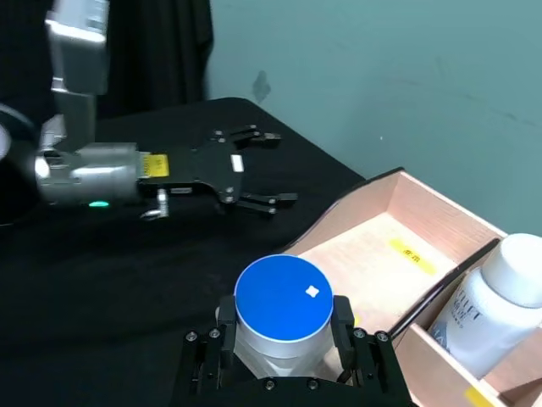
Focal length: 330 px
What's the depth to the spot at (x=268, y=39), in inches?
Maybe 26.5 inches.
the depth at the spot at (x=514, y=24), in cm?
Roughly 34.2 centimetres.
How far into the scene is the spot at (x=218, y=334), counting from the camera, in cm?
It's about 13.8 centimetres away.
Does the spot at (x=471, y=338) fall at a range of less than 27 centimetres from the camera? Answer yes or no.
yes
